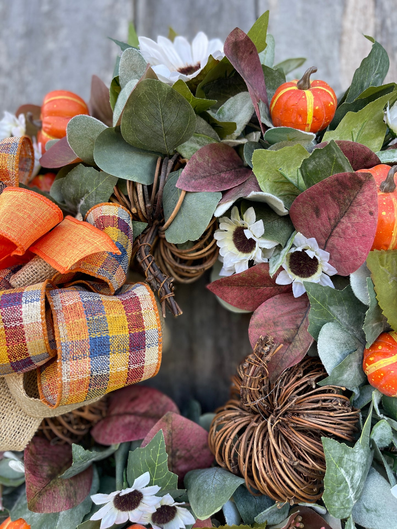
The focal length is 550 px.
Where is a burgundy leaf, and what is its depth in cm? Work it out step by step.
Location: (339, 218)
Edges: (334, 174), (347, 275)
Apparent size = √((347 - 334)² + (275 - 174)²) = 102 px
Actual size ≈ 7.2 cm
Distance = focal length · actual size / apparent size = 550 · 7.2 / 102 = 38.8 cm
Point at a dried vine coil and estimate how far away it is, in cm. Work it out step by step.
Location: (280, 427)
Edges: (275, 500), (280, 346)
Apparent size = √((280 - 275)² + (500 - 346)²) = 154 px
Actual size ≈ 11.4 cm
Distance = focal length · actual size / apparent size = 550 · 11.4 / 154 = 40.7 cm
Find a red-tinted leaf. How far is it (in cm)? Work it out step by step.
Location: (247, 65)
Edges: (233, 29), (262, 131)
Apparent size = √((262 - 233)² + (131 - 29)²) = 106 px
Actual size ≈ 7.9 cm
Distance = focal length · actual size / apparent size = 550 · 7.9 / 106 = 41.0 cm
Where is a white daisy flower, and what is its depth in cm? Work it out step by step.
Location: (179, 55)
Edges: (144, 58), (222, 51)
Apparent size = √((222 - 144)² + (58 - 51)²) = 78 px
Actual size ≈ 6.6 cm
Distance = focal length · actual size / apparent size = 550 · 6.6 / 78 = 46.5 cm
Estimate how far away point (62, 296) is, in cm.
37.4
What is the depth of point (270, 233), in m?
0.411
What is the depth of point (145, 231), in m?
0.438
